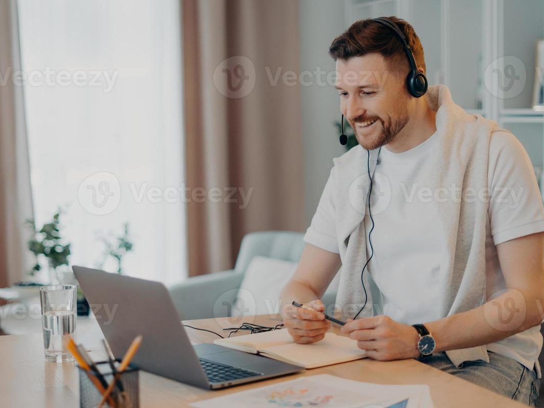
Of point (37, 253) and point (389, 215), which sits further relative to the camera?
point (37, 253)

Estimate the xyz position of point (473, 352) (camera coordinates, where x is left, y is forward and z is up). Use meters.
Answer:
(-0.40, 1.48, -0.30)

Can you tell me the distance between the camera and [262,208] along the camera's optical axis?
4.09m

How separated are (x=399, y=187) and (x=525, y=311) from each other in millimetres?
413

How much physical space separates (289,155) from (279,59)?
528mm

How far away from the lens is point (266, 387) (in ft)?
3.90

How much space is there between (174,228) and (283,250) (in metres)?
0.91

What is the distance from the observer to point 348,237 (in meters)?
1.77

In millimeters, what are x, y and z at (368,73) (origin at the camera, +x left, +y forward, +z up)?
(-212, 1645, 288)

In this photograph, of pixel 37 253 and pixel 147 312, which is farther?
pixel 37 253

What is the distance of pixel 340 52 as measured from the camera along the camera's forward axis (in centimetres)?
167

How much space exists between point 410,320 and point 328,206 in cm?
35

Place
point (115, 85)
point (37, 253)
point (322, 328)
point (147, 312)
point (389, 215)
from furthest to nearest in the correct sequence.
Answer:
point (115, 85), point (37, 253), point (389, 215), point (322, 328), point (147, 312)

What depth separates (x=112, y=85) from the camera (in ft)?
12.2

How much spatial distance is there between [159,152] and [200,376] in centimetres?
275

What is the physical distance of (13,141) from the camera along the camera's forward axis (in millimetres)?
3372

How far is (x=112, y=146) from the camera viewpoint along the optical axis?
3.74 m

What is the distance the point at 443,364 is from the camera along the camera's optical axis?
145 centimetres

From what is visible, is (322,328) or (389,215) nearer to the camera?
(322,328)

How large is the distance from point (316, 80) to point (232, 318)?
2758 mm

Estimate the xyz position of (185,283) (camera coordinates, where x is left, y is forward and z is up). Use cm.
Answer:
(36, 311, -33)

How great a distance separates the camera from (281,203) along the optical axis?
418cm

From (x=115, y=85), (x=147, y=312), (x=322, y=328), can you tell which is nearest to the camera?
(x=147, y=312)
